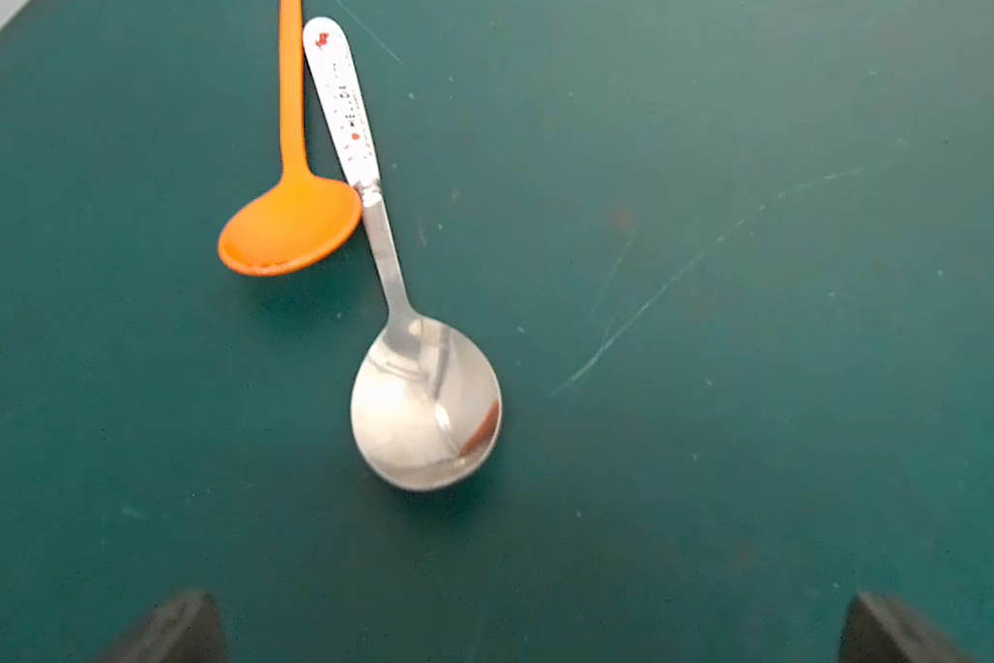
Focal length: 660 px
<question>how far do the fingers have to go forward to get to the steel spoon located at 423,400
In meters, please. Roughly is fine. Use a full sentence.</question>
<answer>The remaining forward travel before the fingers are even with the steel spoon located at 423,400 is 0.06 meters.</answer>
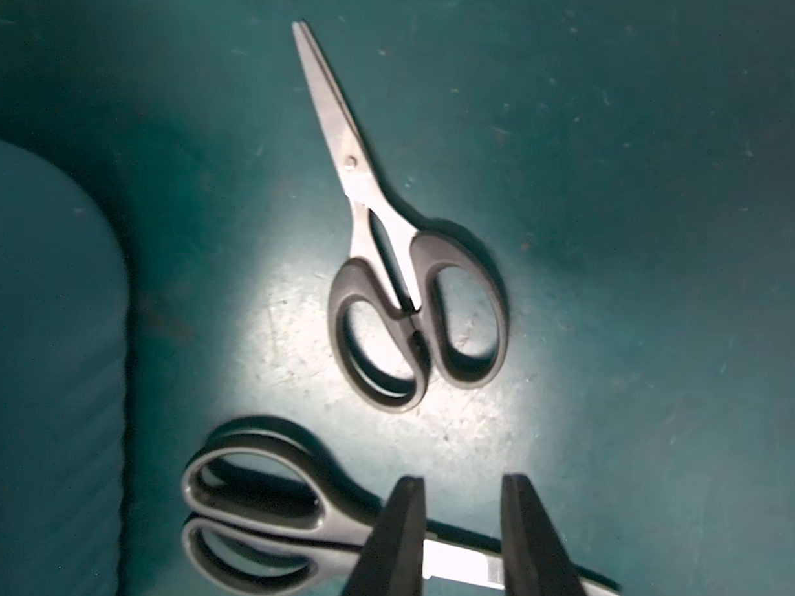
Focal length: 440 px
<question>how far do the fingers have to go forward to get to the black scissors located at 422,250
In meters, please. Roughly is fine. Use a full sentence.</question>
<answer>The remaining forward travel before the fingers are even with the black scissors located at 422,250 is 0.07 meters.</answer>
